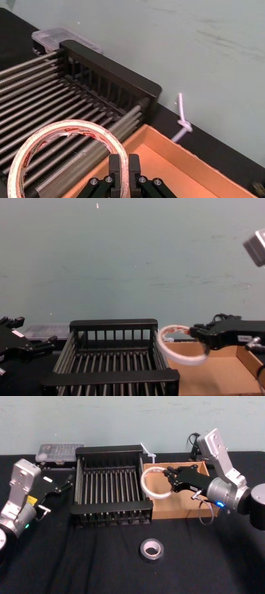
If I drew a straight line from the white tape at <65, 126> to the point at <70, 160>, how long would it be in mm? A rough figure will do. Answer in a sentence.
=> It's about 57 mm.
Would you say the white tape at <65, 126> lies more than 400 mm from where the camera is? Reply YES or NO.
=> NO.
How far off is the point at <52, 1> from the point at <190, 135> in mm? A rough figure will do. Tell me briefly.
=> Somewhere around 468 mm.
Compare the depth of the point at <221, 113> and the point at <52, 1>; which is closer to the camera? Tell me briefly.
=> The point at <221, 113>.
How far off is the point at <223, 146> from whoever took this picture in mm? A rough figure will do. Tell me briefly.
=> Depth: 379 mm.
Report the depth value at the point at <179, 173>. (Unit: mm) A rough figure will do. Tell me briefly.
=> Somewhere near 323 mm.
